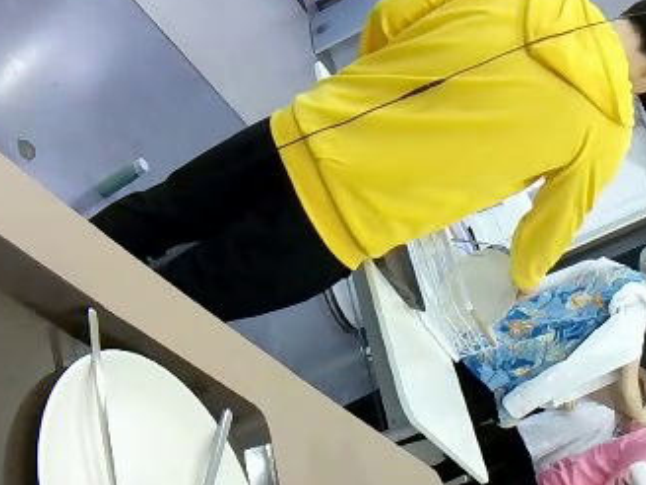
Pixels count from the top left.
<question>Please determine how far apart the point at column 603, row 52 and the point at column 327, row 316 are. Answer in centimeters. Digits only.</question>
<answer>251</answer>
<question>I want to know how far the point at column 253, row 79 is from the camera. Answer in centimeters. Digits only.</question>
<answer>412</answer>
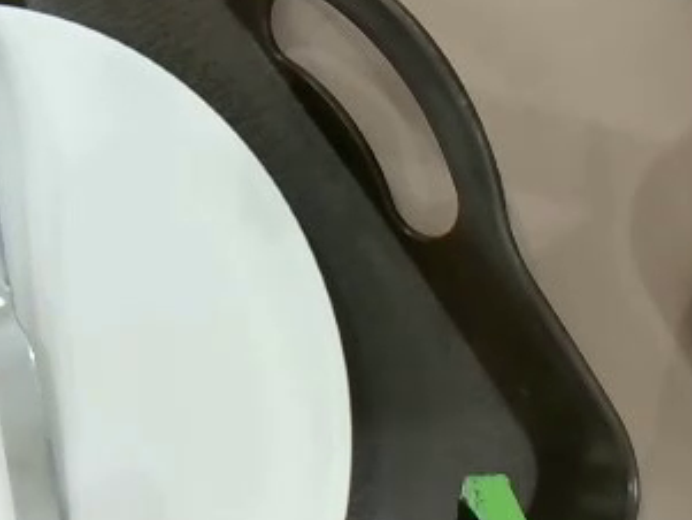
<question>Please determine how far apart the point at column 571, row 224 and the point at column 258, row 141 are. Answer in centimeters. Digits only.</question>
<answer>10</answer>
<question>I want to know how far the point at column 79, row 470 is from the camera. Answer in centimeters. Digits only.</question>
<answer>22</answer>
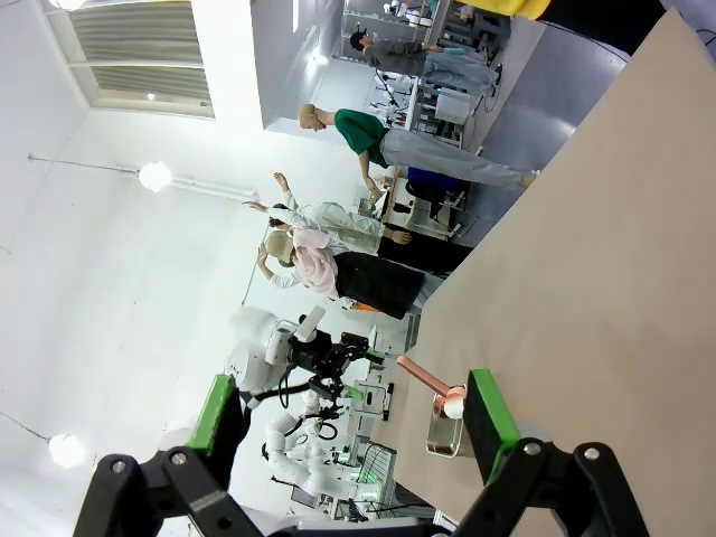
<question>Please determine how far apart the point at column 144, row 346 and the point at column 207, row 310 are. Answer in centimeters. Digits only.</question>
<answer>76</answer>
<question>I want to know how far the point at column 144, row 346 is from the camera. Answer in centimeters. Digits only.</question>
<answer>363</answer>
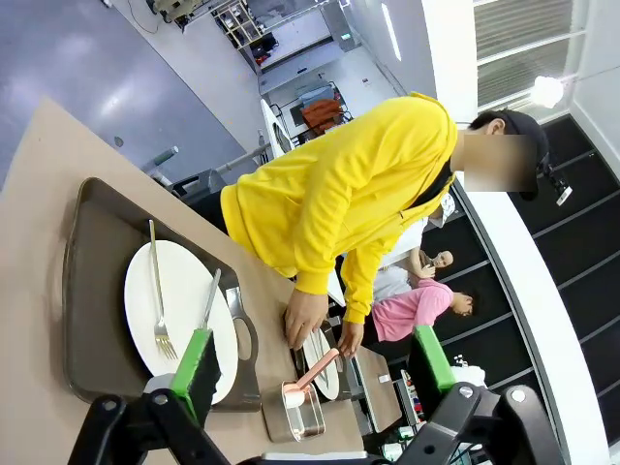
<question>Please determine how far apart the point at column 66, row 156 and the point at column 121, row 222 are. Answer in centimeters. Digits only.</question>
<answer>13</answer>
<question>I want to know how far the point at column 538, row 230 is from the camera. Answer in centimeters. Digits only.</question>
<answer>328</answer>
